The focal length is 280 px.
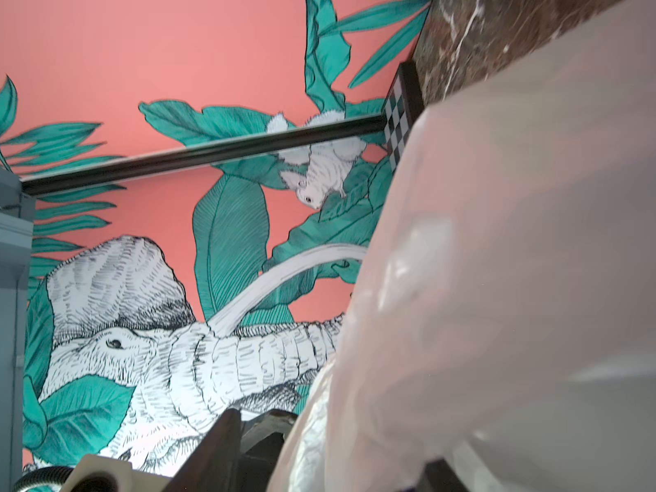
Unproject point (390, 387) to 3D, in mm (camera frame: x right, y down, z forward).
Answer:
(38, 82, 171)

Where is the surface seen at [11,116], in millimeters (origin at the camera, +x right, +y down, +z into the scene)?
(-623, -238, 518)

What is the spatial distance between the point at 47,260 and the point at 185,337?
406mm

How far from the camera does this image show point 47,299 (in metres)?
0.628

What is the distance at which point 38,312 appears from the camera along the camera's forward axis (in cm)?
62.1

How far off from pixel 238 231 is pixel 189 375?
1.076 feet

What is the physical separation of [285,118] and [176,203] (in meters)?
0.342

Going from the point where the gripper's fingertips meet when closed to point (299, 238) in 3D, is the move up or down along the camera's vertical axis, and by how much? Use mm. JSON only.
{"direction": "up", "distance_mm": 69}

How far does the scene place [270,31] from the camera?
1.532 feet

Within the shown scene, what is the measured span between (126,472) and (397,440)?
16.4 centimetres

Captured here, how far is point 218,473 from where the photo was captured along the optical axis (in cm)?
6.3

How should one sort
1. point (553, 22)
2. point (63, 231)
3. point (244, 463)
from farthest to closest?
1. point (63, 231)
2. point (553, 22)
3. point (244, 463)

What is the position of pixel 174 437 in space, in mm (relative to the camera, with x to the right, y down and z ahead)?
(-335, 388, 574)

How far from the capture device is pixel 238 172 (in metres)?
0.714

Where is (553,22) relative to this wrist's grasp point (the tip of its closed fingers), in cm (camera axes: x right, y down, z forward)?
(20.0, -23.4, 16.0)

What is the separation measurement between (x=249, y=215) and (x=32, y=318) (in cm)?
56.1

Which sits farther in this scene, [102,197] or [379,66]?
[102,197]

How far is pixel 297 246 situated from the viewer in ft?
2.198

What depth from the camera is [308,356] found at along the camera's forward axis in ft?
2.027

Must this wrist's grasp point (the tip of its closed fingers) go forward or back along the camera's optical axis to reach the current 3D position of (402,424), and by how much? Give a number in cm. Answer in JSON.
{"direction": "back", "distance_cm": 1.7}

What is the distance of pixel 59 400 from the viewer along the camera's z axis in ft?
1.898

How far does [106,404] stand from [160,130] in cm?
58.8

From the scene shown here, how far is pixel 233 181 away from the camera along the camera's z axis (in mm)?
708

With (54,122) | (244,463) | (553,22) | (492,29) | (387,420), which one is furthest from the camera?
(54,122)

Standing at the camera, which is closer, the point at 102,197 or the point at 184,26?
the point at 184,26

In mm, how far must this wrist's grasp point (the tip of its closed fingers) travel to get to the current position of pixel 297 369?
562

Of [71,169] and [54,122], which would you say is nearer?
[54,122]
